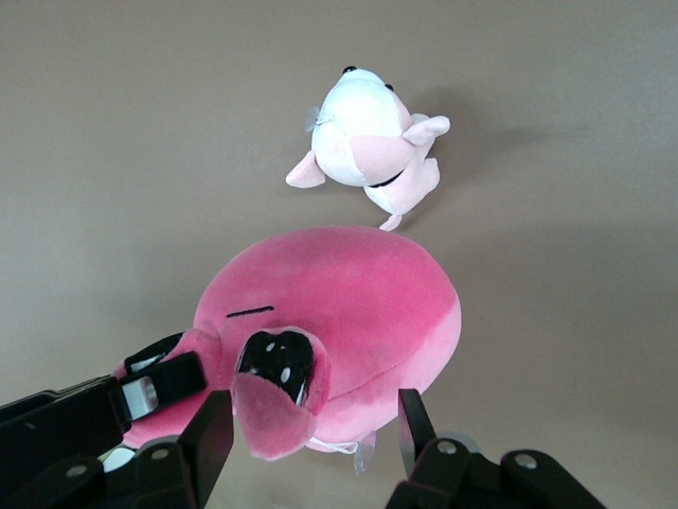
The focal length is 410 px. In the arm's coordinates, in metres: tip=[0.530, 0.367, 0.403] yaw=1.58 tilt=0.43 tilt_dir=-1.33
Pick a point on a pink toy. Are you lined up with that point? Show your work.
Pink toy: pixel (321, 320)
Going straight down, the gripper lands at: (358, 356)
Offset right in the picture ~ -0.020 m
Offset up in the picture ~ 0.016 m
Picture right, in the arm's axes = (cos(yaw), sin(yaw)) = (cos(1.58), sin(1.58)) = (-0.009, 1.000)
Picture up, in the arm's axes = (-sin(yaw), cos(yaw)) = (-1.000, -0.009)
Move = offset right * picture right + offset up * picture up = -0.020 * (-0.009, 1.000) + 0.016 * (-1.000, -0.009) = (-0.016, -0.020) m
Goal = tip + move = (0.530, 0.367) + (-0.016, -0.020) = (0.514, 0.347) m
Distance to move = sqrt((-0.016)**2 + (-0.020)**2) = 0.026 m
Lined up (within 0.02 m)? 0.026 >= 0.02, so no
